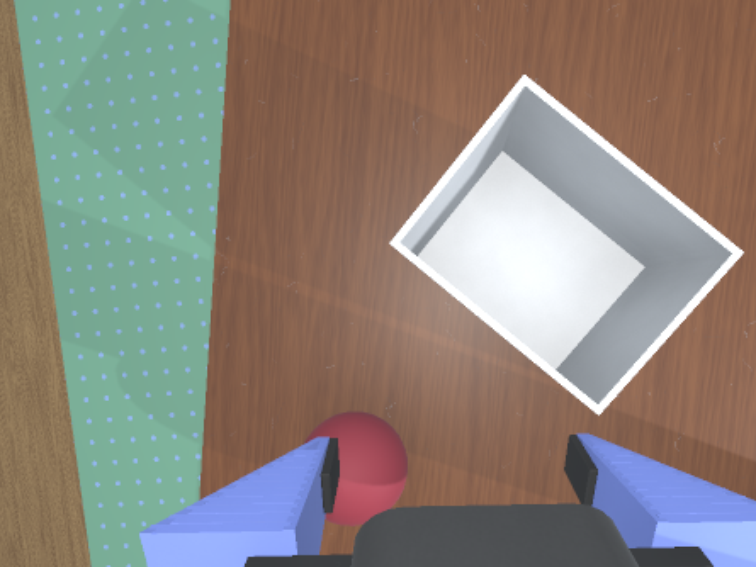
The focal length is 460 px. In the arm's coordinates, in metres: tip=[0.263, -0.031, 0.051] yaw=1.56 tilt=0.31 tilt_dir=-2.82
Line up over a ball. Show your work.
Ball: at (364, 465)
Spot straight below the gripper: (452, 381)
Offset right in the image ≈ -0.041 m
Offset up in the image ≈ -0.030 m
Image right, in the arm's axes = (cos(yaw), sin(yaw)) = (cos(1.56), sin(1.56)) = (0.011, 1.000)
Image up, in the arm's axes = (-sin(yaw), cos(yaw)) = (-1.000, 0.011)
Move = offset right * image right + offset up * image up = -0.041 * (0.011, 1.000) + (-0.030) * (-1.000, 0.011) = (0.030, -0.041) m
New position = tip + move = (0.263, -0.031) + (0.030, -0.041) = (0.293, -0.072) m
Distance to move = sqrt(0.030^2 + (-0.041)^2) = 0.051 m
Lined up to begin with (within 0.02 m)? 0.051 >= 0.02, so no
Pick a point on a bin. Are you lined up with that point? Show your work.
Bin: at (564, 245)
Spot straight below the gripper: (452, 381)
Offset right in the image ≈ 0.060 m
Offset up in the image ≈ 0.076 m
Image right, in the arm's axes = (cos(yaw), sin(yaw)) = (cos(1.56), sin(1.56)) = (0.011, 1.000)
Image up, in the arm's axes = (-sin(yaw), cos(yaw)) = (-1.000, 0.011)
Move = offset right * image right + offset up * image up = 0.060 * (0.011, 1.000) + 0.076 * (-1.000, 0.011) = (-0.075, 0.061) m
New position = tip + move = (0.263, -0.031) + (-0.075, 0.061) = (0.188, 0.030) m
Distance to move = sqrt((-0.075)^2 + 0.061^2) = 0.097 m
Lined up (within 0.02 m)? 0.097 >= 0.02, so no
